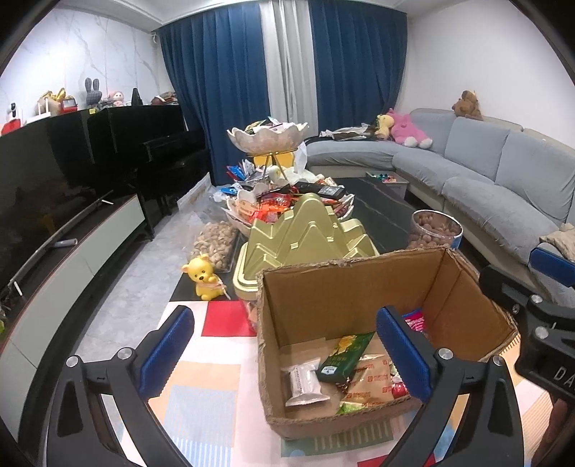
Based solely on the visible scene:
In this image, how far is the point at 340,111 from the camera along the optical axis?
7.172ft

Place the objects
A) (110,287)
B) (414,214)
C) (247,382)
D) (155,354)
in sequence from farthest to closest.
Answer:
(110,287) > (414,214) > (247,382) > (155,354)

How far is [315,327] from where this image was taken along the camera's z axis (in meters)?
0.276

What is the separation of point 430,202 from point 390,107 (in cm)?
168.7

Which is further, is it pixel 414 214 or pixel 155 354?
pixel 414 214

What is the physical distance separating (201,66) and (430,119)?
2.606 m

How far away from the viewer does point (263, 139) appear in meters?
0.427

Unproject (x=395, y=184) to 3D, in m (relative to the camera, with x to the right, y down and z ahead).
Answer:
(0.839, -0.458, 1.493)

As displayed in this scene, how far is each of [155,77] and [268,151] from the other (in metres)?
2.815

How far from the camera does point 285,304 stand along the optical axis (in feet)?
0.802

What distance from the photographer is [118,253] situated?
43.80 inches

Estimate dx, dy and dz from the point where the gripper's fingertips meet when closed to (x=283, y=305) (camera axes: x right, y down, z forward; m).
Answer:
(-0.002, 0.036, 0.114)

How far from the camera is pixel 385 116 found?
202.1cm

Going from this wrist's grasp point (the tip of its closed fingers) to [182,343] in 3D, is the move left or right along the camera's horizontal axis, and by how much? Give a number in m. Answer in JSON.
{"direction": "left", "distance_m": 0.048}

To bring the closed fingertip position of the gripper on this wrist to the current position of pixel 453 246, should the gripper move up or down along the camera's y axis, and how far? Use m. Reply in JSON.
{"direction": "up", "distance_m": 0.030}

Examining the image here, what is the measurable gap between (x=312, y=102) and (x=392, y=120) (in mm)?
944

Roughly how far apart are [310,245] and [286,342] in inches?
5.60

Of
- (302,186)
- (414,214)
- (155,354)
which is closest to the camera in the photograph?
(155,354)

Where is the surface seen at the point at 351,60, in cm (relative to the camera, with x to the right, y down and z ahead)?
(77.7, -214.3, 182.6)

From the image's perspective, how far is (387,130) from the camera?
6.692 feet

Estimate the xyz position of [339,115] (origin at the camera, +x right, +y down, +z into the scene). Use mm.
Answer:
(639, -1502, 2211)

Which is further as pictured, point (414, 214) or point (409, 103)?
point (409, 103)

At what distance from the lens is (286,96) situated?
2.066 m

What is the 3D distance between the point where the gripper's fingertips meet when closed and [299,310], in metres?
0.131

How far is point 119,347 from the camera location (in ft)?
2.317

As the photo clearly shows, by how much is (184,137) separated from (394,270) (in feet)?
7.157

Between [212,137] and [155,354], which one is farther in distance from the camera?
[212,137]
